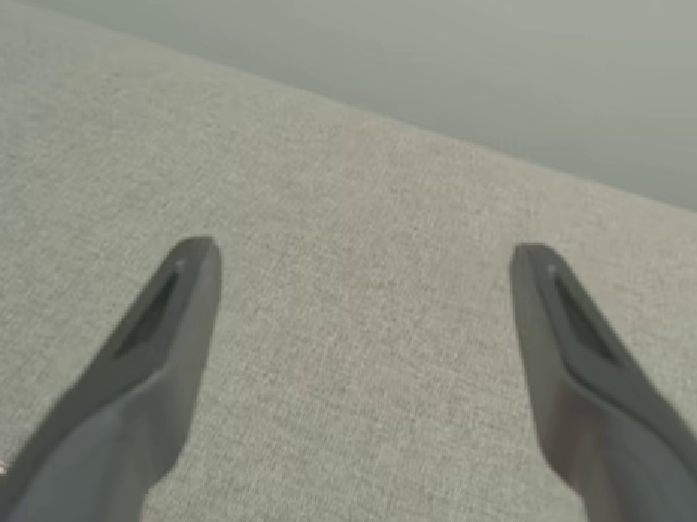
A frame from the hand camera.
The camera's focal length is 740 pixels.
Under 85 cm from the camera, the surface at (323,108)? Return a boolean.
true
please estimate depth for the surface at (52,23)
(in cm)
45.9 cm
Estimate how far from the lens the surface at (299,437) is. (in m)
0.272 m
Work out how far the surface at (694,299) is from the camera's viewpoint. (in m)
0.357 m
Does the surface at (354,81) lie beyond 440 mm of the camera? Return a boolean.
true
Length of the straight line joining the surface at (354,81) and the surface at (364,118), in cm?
22.4 cm
